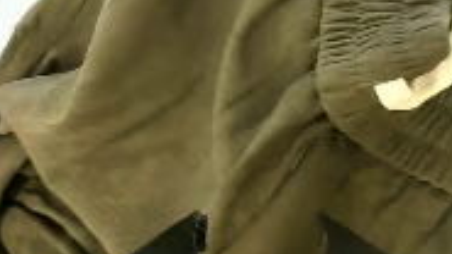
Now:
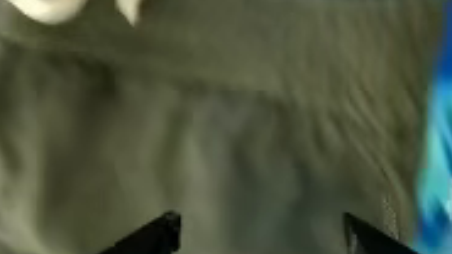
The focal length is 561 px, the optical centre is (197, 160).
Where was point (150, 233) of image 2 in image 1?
on the gripper
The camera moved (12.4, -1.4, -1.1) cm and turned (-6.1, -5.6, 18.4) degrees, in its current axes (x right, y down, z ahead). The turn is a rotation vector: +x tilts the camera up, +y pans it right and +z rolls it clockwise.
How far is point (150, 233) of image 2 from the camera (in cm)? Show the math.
Same point in image 1: it moves with the camera, so can't triangulate
Estimated depth ≈ 14.9 cm
